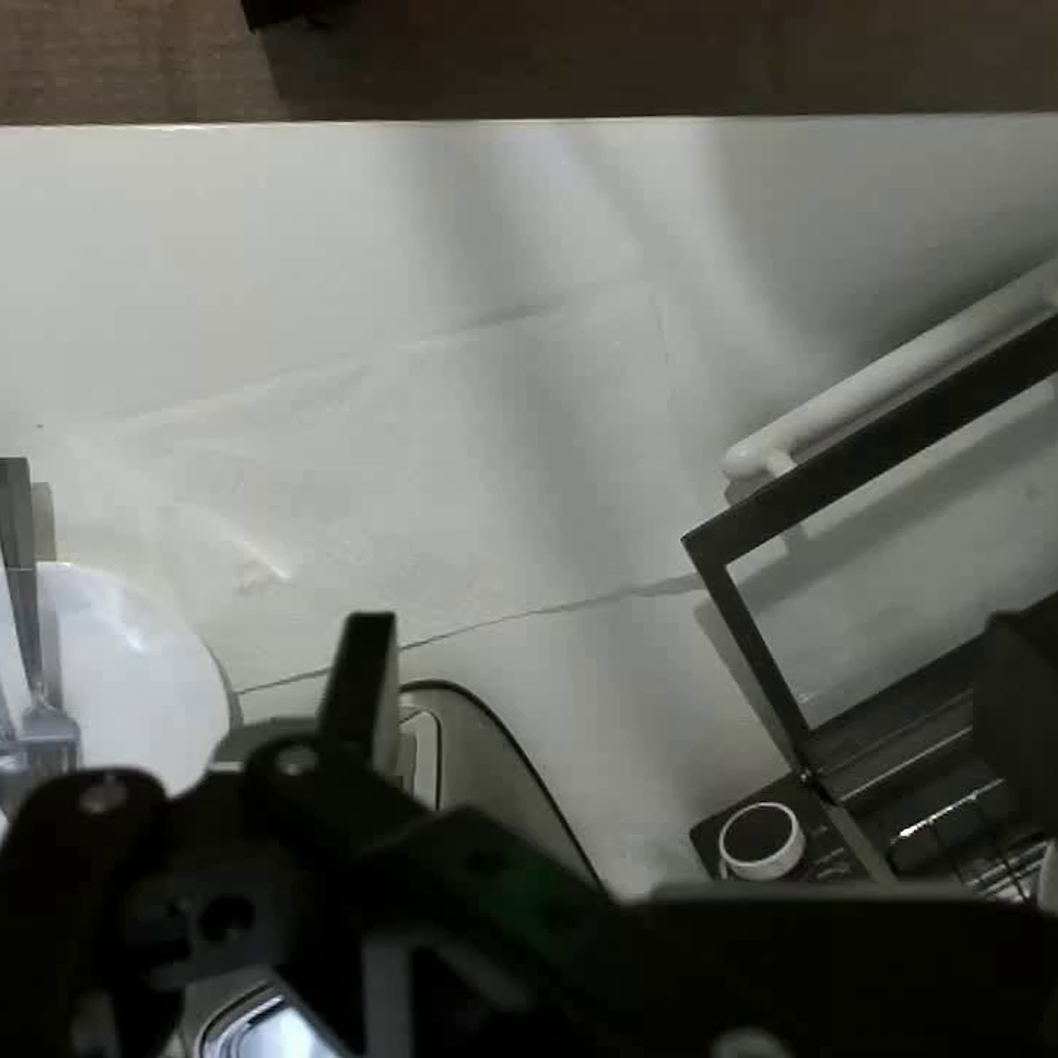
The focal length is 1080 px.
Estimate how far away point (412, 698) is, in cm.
57.2
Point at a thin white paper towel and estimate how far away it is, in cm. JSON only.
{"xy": [437, 482], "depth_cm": 55.1}
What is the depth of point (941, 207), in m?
0.527
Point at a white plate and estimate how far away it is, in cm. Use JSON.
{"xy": [143, 685], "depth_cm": 56.7}
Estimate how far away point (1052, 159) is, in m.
0.524
